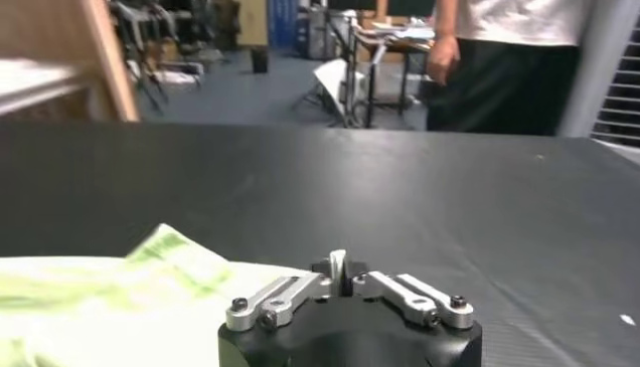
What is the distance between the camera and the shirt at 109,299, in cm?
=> 22.0 centimetres
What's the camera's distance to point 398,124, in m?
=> 3.019 metres
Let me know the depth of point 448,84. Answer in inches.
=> 37.5 inches
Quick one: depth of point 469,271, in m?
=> 0.253 metres
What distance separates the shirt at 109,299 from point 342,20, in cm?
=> 366.4 centimetres
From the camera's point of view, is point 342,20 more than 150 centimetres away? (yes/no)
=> yes
